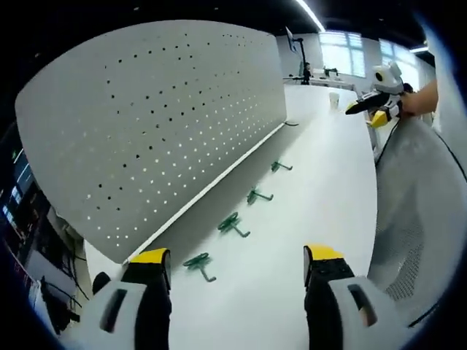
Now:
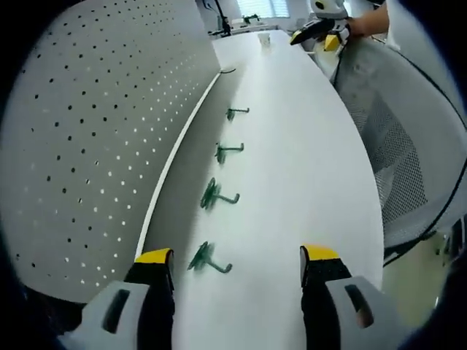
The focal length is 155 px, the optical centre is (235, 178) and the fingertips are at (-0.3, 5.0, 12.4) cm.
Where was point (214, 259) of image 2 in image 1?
[206, 269]
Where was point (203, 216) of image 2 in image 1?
[215, 236]
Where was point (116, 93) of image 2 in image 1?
[186, 103]
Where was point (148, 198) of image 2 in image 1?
[181, 204]
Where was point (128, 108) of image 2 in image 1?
[192, 120]
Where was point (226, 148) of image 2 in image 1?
[258, 194]
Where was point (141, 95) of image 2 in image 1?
[205, 113]
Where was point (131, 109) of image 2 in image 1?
[194, 123]
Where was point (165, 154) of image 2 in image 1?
[209, 178]
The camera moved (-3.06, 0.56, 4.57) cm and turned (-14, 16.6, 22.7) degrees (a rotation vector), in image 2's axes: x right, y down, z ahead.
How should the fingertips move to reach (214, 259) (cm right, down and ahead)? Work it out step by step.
Same point in image 1: (206, 269)
Lens distortion: too large to triangulate
Depth by eye ≈ 17.2 cm
Right of the camera ≈ -2.7 cm
Down from the camera ≈ 10.1 cm
From the fingertips = (right, down, depth) - fingertips = (-2.7, 10.1, 17.2) - (-0.3, 5.0, 12.4) = (-2.4, 5.1, 4.8) cm
Between the fingers? no
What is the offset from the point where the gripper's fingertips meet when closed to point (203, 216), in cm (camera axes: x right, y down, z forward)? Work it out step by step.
Same point in image 1: (215, 236)
Lens distortion: too large to triangulate
Depth by eye ≈ 20.5 cm
Right of the camera ≈ -4.5 cm
Down from the camera ≈ 5.4 cm
From the fingertips = (right, down, depth) - fingertips = (-4.5, 5.4, 20.5) - (-0.3, 5.0, 12.4) = (-4.2, 0.4, 8.1) cm
Between the fingers? no
